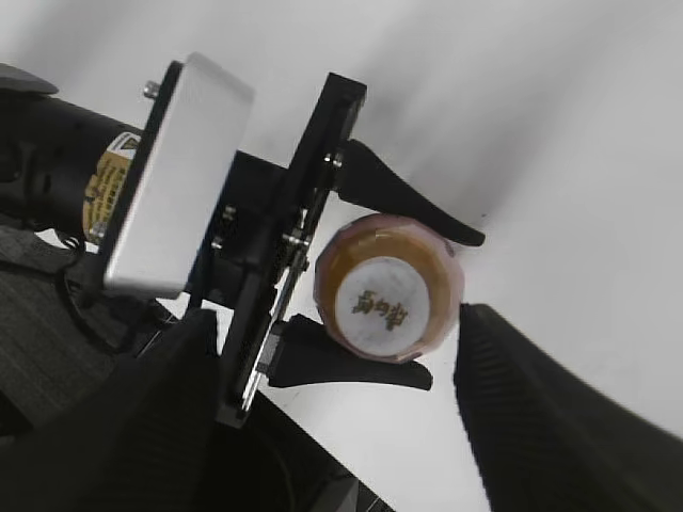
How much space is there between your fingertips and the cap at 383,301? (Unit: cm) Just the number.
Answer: 4.1
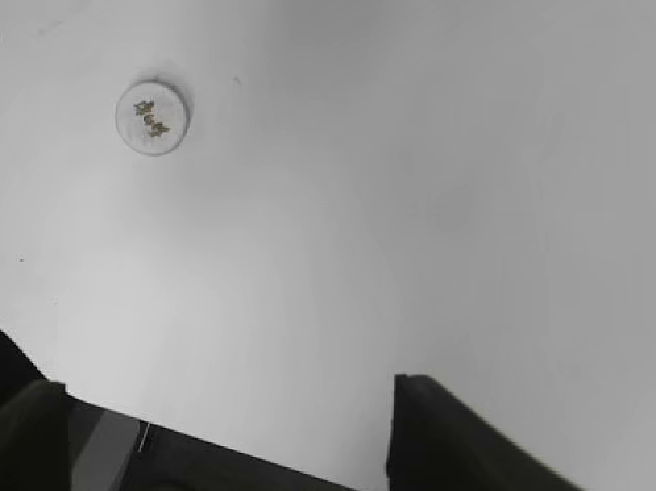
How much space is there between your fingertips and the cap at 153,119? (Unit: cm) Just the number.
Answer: 17.3
